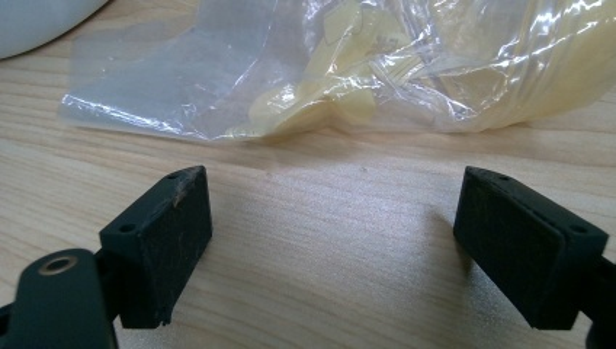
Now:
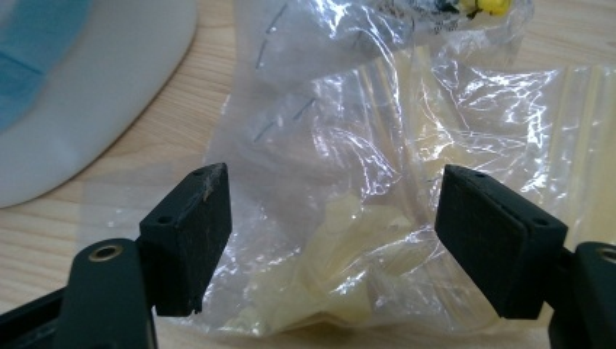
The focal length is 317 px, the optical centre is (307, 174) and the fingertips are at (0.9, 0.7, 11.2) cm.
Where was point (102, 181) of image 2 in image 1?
[92, 39]
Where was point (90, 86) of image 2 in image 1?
out of view
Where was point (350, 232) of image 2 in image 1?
[350, 38]
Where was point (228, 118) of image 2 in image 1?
out of view
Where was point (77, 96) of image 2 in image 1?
out of view
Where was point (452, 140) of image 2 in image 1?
out of view
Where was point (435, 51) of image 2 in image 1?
out of view
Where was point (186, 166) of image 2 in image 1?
[179, 24]
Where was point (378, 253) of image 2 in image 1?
[380, 62]
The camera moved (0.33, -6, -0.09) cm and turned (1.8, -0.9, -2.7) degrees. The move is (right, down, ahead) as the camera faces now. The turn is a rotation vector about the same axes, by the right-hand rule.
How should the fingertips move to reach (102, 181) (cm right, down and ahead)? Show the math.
Match in image 1: (92, 39)
Lens distortion: small
Without the rotation = (92, 39) rotated by (-1.8, 0.9, 2.7) degrees = (108, 42)
Parallax in y = 42 - 181 = -139 px
Pixels from centre = 42 - 174 = -132 px
Depth = (focal length * move down - pixels from centre * move ahead) / parallax = (317 * (-6) - (-132) * (-0.09)) / (-139) = (-1902 - 11.88) / (-139) = -1913.88 / (-139) = 13.8 cm
Right of the camera = (x - centre x) * depth / focal length = (102 - 307) * 13.8 / 317 = -8.9 cm
Down from the camera = (y - centre y) * depth / focal length = (181 - 174) * 13.8 / 317 = 0.3 cm
Offset = (right, down, depth) - fingertips = (-8.9, 0.3, 13.8) - (0.9, 0.7, 11.2) = (-9.8, -0.4, 2.6) cm
If I closed now, would that point be between the fingertips? no
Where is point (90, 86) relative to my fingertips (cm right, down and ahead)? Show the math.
Match in image 1: out of view, so can't triangulate
Depth ≈ 12.9 cm
Right of the camera = (x - centre x) * depth / focal length = (90 - 307) * 12.9 / 317 = -8.8 cm
Down from the camera = (y - centre y) * depth / focal length = (86 - 174) * 12.9 / 317 = -3.6 cm
Offset = (right, down, depth) - fingertips = (-8.8, -3.6, 12.9) - (0.9, 0.7, 11.2) = (-9.7, -4.3, 1.7) cm
If I closed now, would that point be between the fingertips? no
